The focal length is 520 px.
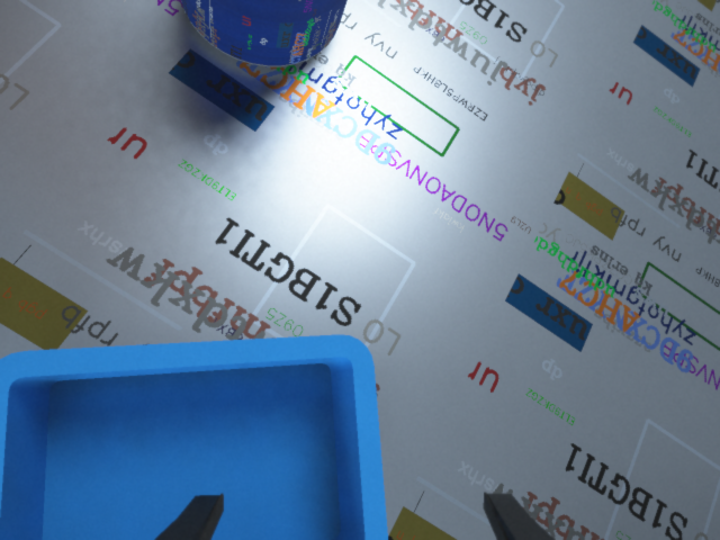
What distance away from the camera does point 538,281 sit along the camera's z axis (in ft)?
0.812

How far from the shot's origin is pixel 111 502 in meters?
0.181

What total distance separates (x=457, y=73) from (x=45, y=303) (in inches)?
8.32

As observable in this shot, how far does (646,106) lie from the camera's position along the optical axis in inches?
11.44

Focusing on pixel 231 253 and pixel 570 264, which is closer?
pixel 231 253

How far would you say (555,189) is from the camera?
262mm

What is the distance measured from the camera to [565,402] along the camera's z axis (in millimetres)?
237

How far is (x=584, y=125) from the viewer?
27.6 centimetres

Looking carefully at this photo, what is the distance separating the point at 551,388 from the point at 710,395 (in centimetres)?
8.9

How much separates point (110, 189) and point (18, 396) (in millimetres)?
87

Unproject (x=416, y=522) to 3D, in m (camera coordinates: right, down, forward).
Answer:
(0.023, 0.101, 0.208)

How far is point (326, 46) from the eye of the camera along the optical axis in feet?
0.812

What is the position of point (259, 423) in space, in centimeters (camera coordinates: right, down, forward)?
(-3.8, 5.9, 19.9)

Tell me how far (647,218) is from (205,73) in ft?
0.756

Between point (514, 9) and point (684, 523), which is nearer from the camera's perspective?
point (684, 523)

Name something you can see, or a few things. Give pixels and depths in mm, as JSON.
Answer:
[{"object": "tray", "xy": [192, 440], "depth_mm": 192}]

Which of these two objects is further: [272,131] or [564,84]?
[564,84]

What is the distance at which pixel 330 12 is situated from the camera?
215 mm
